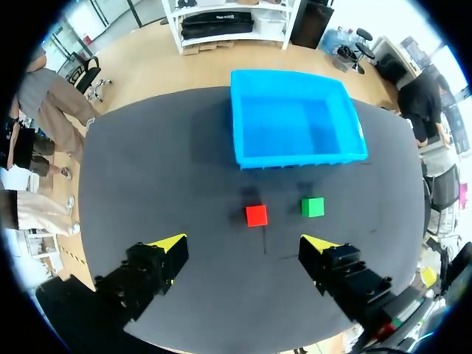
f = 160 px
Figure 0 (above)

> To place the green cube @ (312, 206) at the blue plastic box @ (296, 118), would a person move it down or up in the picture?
up
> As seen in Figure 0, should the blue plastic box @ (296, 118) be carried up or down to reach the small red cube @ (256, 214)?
down
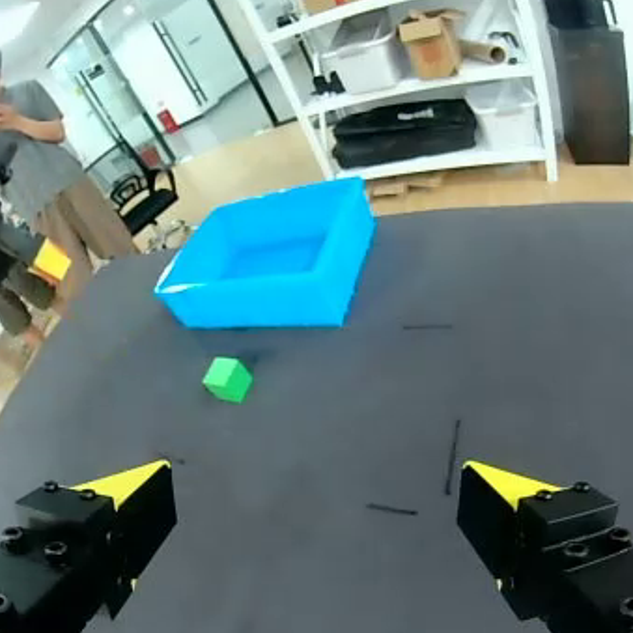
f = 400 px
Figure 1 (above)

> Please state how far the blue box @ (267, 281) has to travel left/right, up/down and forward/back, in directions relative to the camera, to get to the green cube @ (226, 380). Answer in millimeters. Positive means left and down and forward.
(39, 91, 0)
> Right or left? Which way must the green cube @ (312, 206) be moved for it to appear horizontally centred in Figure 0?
left
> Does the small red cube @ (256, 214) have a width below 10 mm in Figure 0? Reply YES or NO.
NO
